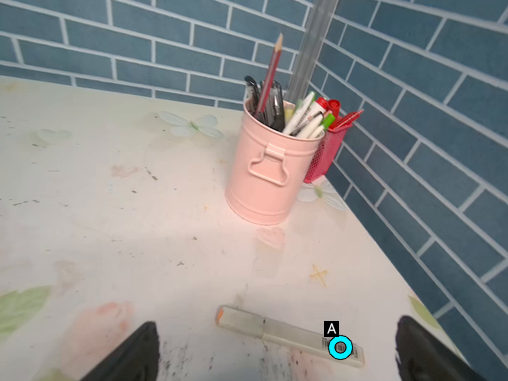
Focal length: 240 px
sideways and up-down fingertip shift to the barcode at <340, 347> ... Right: 6.0 centimetres and down: 12.2 centimetres
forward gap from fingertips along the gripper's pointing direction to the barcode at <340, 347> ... 7.1 centimetres
